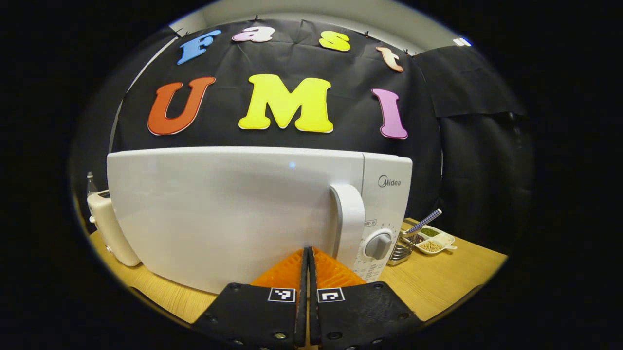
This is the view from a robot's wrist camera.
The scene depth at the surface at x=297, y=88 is 52.8 cm.
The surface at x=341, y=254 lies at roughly 11.3 cm from the camera.
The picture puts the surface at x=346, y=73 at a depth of 57.7 cm.
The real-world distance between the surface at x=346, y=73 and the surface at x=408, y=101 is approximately 40.3 cm.
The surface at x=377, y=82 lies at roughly 61.2 cm from the camera.
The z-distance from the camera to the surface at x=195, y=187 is 10.2 cm.
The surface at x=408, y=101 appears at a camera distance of 65.3 cm.
